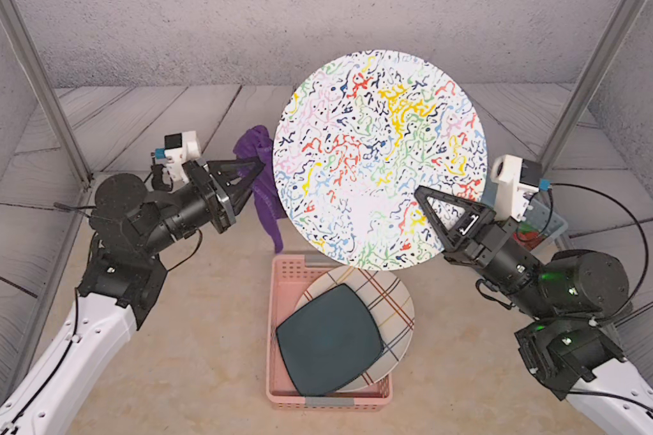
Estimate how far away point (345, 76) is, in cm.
55.3
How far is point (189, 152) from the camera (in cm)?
66.2
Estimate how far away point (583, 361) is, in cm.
51.1
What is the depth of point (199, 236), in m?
0.611
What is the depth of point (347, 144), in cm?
55.5
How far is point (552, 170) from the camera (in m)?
1.234
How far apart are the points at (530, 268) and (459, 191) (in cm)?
11.7
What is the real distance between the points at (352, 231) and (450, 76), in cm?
21.3
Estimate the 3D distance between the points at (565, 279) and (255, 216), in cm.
36.9
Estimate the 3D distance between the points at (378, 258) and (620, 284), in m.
0.238
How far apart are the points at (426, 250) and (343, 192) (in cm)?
11.8
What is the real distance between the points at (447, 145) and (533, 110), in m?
0.707
